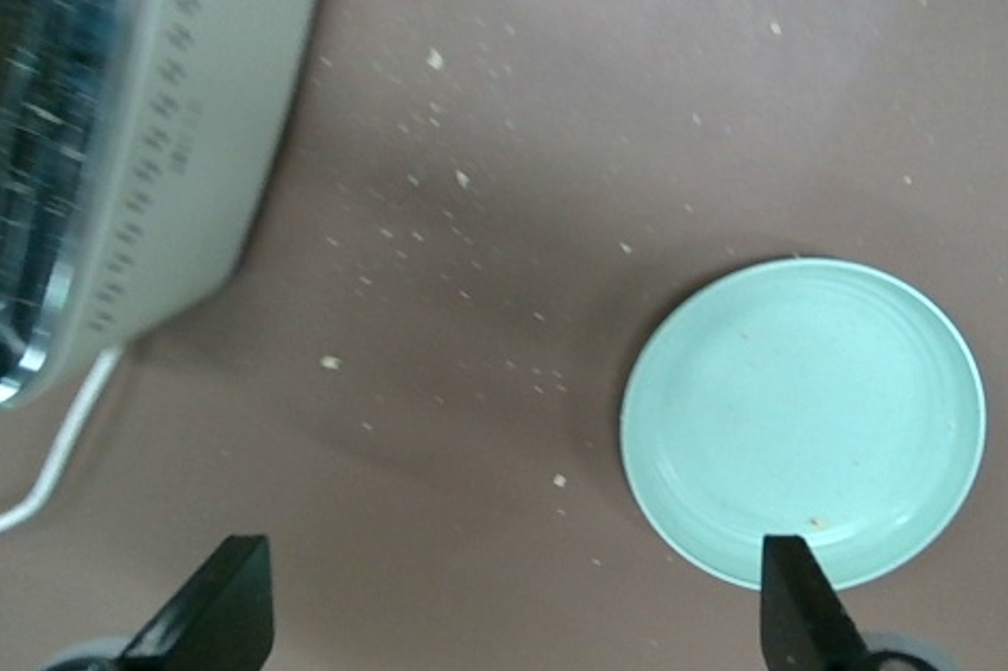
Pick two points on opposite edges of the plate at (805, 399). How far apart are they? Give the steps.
Real size ≈ 20.1 cm
Edge pixels: (623, 423), (985, 423)
Size in the image = 985 − 623 = 362 px
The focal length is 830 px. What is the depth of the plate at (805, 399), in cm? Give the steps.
Depth = focal length × real size / size in the image = 830 × 20.1 / 362 = 46.1 cm
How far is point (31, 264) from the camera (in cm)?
29.0
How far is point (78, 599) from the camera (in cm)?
52.6
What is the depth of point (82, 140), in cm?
28.0
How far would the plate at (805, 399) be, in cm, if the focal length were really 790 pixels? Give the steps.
Depth = focal length × real size / size in the image = 790 × 20.1 / 362 = 43.9 cm
